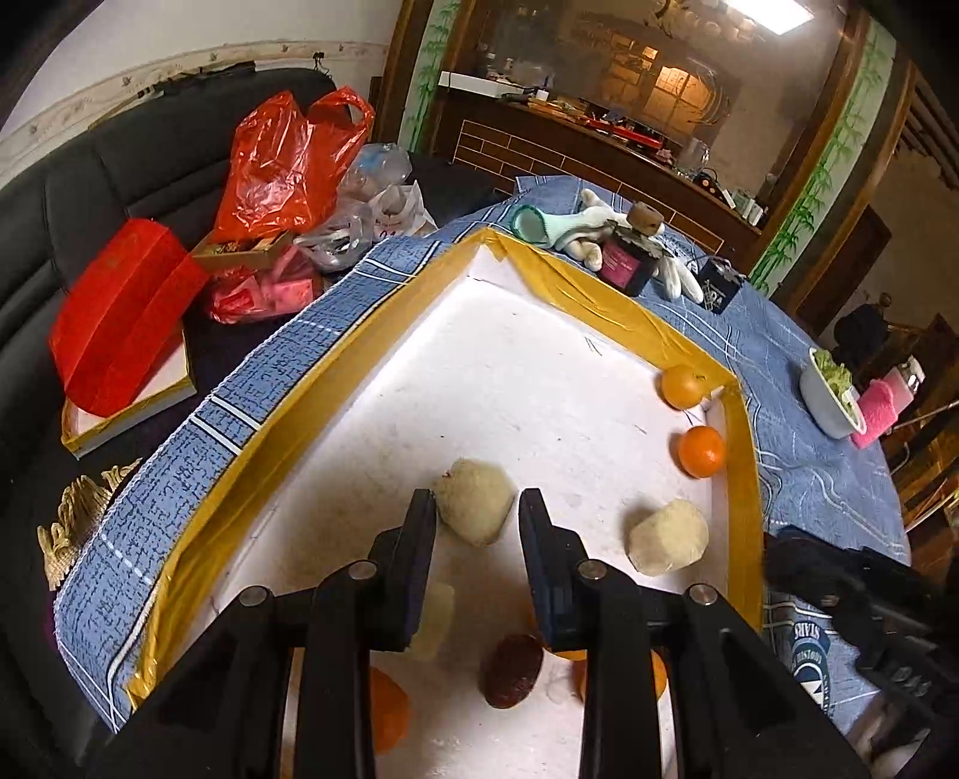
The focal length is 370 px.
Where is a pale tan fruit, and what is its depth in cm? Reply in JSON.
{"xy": [475, 501], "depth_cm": 13.1}
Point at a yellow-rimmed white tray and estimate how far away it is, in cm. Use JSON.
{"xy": [606, 312], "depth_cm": 25.2}
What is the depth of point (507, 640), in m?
0.12
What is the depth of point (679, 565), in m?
0.14
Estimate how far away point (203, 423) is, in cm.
13.0
